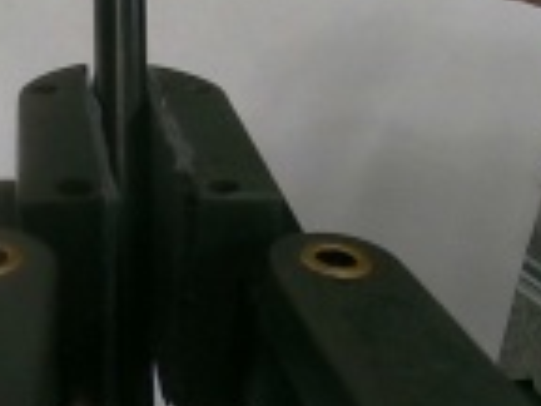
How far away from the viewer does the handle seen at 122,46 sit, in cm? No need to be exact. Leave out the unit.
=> 10
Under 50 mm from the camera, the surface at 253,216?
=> no
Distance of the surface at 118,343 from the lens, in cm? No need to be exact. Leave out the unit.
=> 9
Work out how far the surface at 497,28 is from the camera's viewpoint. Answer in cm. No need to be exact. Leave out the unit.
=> 42
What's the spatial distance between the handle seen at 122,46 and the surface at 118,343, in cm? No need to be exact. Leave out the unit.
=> 4
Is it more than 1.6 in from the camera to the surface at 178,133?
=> yes
